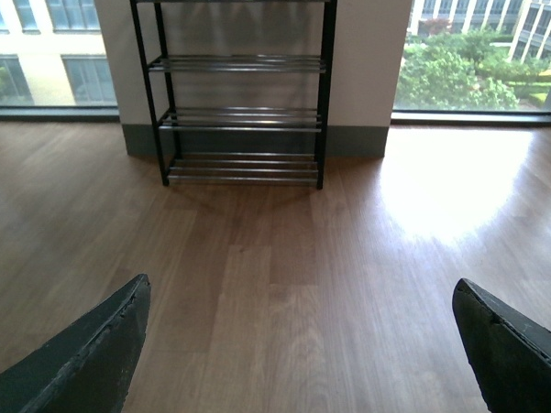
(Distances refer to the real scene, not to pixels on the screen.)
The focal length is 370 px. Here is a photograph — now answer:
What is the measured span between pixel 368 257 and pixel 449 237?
240 millimetres

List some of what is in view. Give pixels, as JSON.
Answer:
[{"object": "shoe rack", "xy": [240, 118]}]

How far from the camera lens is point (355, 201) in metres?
1.08

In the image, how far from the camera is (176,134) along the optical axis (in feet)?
4.25

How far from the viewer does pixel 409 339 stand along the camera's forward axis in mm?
674

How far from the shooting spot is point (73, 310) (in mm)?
722

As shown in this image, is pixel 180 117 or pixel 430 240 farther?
pixel 180 117

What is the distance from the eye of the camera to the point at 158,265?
83.9cm

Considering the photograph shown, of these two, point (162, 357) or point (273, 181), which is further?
point (273, 181)

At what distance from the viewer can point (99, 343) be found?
73 millimetres

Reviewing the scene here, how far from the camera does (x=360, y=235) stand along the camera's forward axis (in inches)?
37.03

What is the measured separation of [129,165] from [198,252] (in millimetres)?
579

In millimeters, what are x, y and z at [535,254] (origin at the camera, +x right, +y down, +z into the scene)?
(630, 115, 880)

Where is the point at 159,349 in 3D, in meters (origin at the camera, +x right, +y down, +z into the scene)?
(-0.209, 0.257, 0.652)

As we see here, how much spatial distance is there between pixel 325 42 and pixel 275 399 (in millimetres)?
906

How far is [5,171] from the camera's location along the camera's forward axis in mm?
1235

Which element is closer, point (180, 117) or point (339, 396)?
point (339, 396)

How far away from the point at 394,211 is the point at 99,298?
2.573ft
